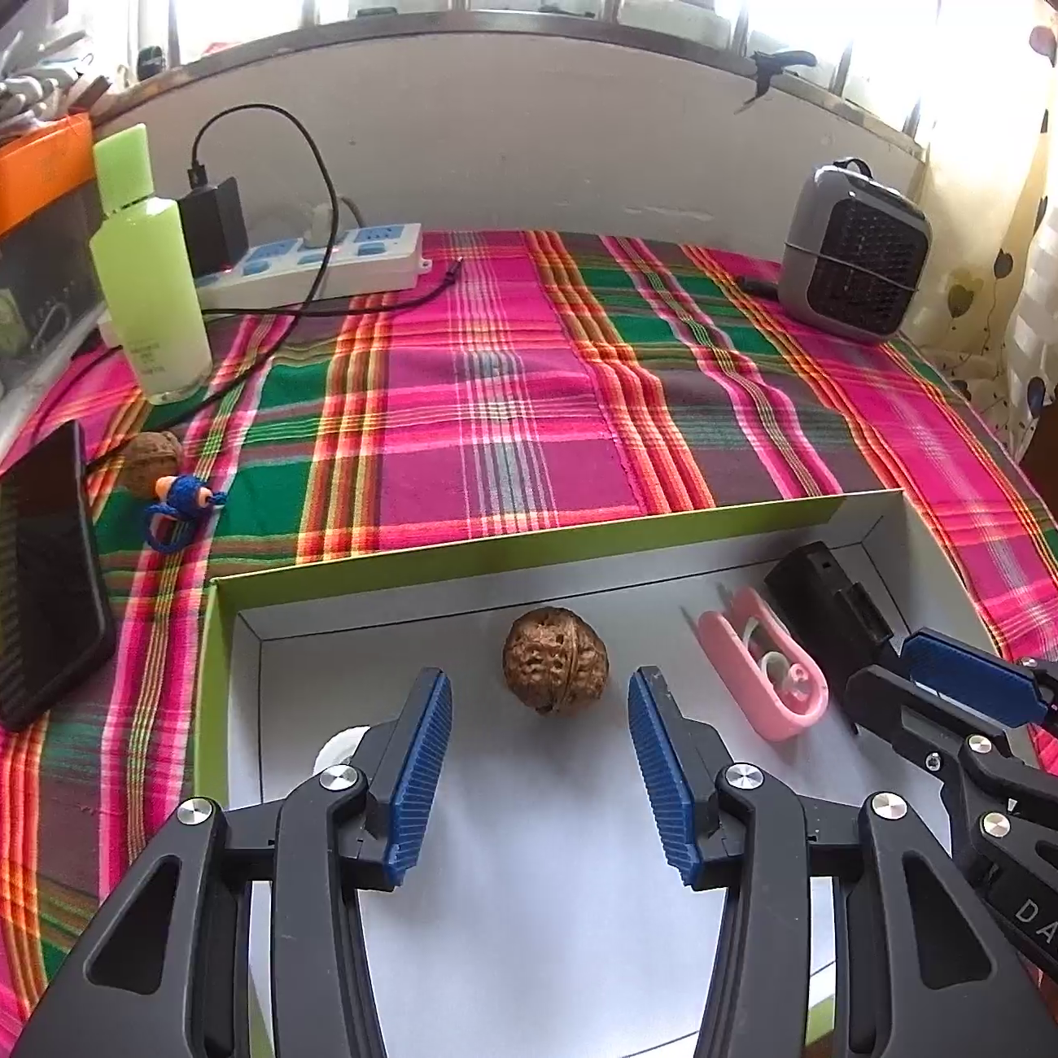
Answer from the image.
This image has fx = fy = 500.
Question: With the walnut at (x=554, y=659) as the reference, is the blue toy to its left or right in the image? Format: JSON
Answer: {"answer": "left"}

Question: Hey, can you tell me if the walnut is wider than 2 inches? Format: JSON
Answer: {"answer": false}

